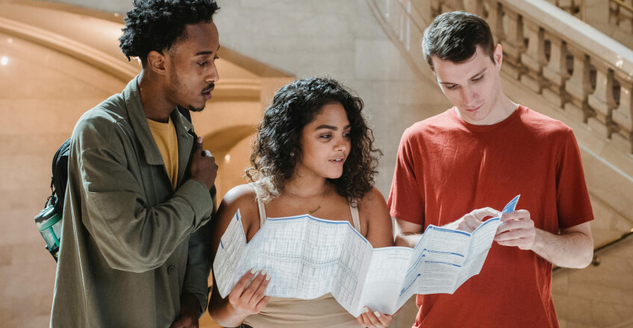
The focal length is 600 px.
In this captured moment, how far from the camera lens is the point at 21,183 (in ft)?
22.9

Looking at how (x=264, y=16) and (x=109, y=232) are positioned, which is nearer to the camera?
(x=109, y=232)

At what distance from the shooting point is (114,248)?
5.01 feet

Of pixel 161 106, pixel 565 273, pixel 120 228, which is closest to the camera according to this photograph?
pixel 120 228

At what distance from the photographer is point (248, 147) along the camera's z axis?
29.8 feet

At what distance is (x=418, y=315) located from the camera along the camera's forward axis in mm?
2044

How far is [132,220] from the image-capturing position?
1.51 metres

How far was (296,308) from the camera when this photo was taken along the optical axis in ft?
6.32

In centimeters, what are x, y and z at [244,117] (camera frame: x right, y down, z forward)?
(-103, -67, 870)

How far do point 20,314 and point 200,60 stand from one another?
6338mm

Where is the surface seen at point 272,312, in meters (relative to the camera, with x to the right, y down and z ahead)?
(-0.14, 0.48, 1.93)

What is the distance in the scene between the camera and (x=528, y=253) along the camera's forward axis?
1894mm

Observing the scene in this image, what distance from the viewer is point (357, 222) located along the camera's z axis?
2.00m

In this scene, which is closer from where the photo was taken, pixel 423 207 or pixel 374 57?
pixel 423 207

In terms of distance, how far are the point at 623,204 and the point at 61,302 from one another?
4382 millimetres

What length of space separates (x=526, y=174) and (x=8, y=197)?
6534 mm

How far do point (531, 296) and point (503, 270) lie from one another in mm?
114

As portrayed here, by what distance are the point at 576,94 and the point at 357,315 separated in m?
3.85

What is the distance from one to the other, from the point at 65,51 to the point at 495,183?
6.51m

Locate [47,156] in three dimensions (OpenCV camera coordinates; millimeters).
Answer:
(-3177, -83, 7120)

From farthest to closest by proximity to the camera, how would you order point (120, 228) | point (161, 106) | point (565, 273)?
point (565, 273)
point (161, 106)
point (120, 228)

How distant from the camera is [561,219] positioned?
1.90m

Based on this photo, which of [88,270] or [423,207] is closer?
[88,270]
